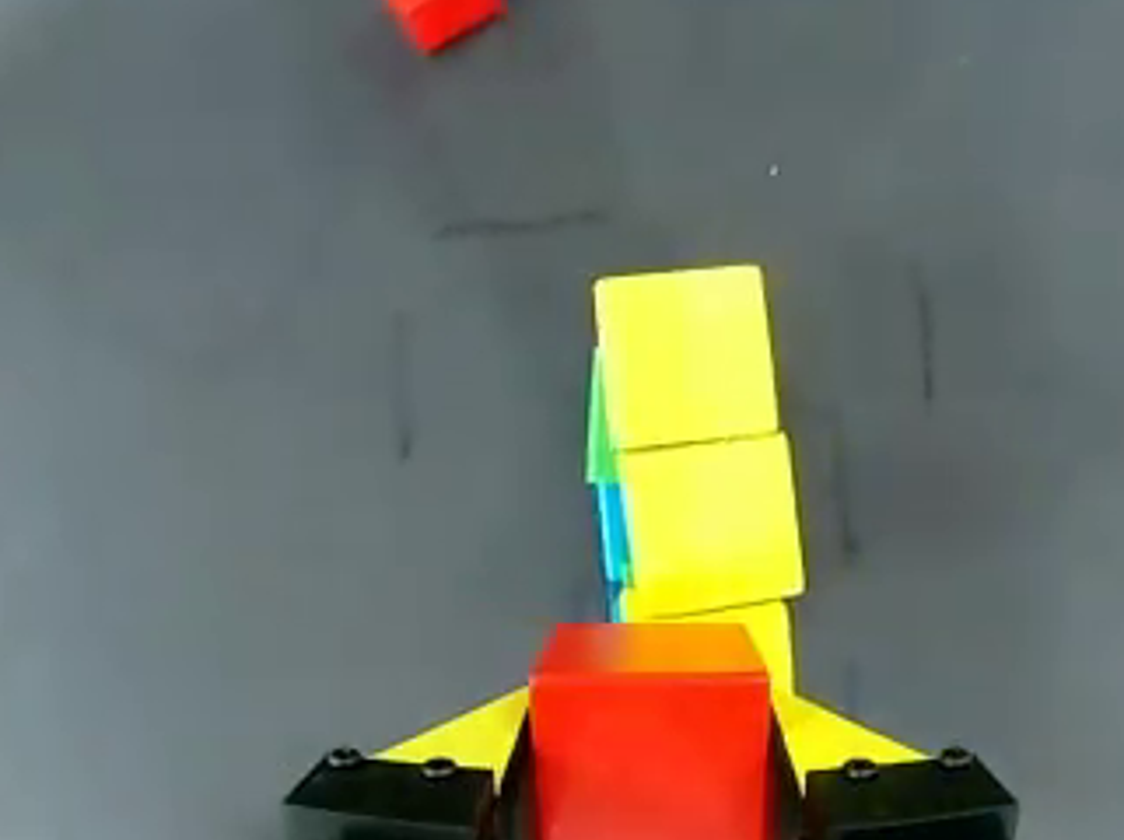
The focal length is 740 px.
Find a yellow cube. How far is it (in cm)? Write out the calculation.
Position in the image: (681, 334)
Opposite edges: (676, 274), (695, 441)
Size in pixels = √((695 - 676)² + (441 - 274)²) = 168 px
Physical size ≈ 3.0 cm
Depth = focal length · physical size / size in pixels = 740 · 3.0 / 168 = 13.2 cm
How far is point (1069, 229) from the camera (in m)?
0.232
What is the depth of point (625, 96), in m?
0.217
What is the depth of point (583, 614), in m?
0.216
